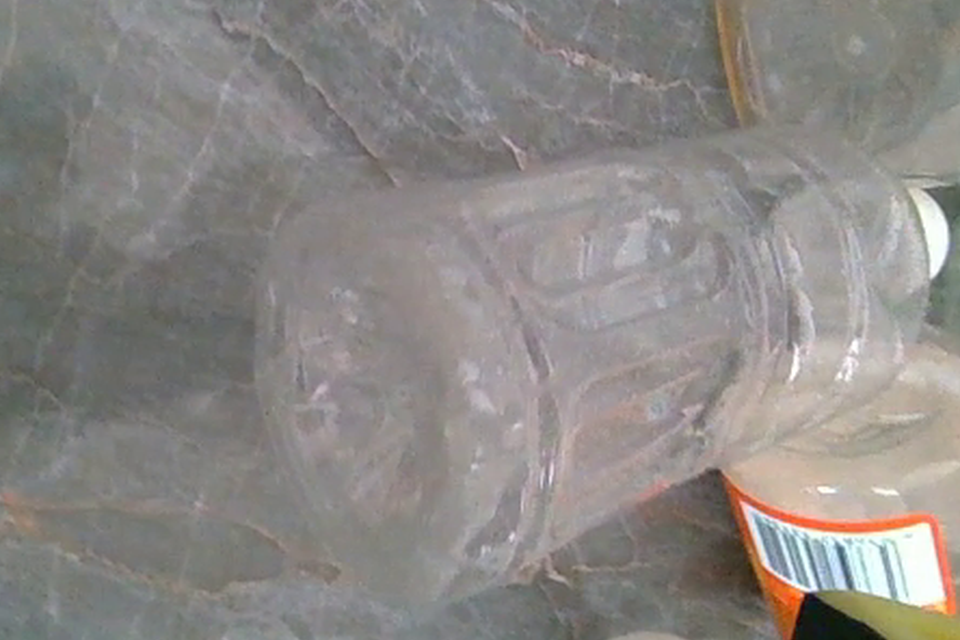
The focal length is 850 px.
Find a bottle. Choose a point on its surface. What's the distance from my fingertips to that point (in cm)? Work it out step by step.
Where the fingertips would meet: at (367, 636), depth: about 9.4 cm
Bottle: at (500, 357), depth: about 10.7 cm
Ahead = object depth - fingertip depth = 10.7 - 9.4 = 1.3 cm
Right of the fingertips: about 1.7 cm
Down from the fingertips: about -3.0 cm
Straight-line distance = sqrt(ahead^2 + right^2 + down^2) = sqrt(1.3^2 + 1.7^2 + (-3.0)^2) = 3.7 cm
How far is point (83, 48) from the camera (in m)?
0.147
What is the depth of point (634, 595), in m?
0.224
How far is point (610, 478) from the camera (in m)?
0.123
